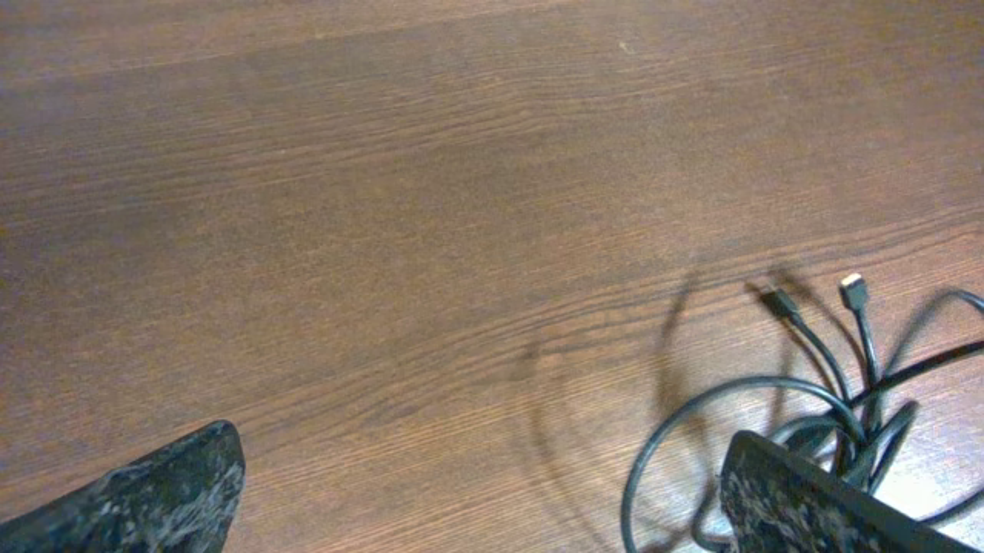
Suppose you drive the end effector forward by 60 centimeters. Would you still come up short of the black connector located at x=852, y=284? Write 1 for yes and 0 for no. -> 0
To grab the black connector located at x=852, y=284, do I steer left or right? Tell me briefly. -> Right.
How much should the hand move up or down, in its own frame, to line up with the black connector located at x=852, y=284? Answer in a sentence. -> Move 9.5 centimeters down.
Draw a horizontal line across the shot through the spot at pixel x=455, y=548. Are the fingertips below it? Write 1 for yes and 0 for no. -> 0.
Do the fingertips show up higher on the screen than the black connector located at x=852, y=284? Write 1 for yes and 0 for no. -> 0.
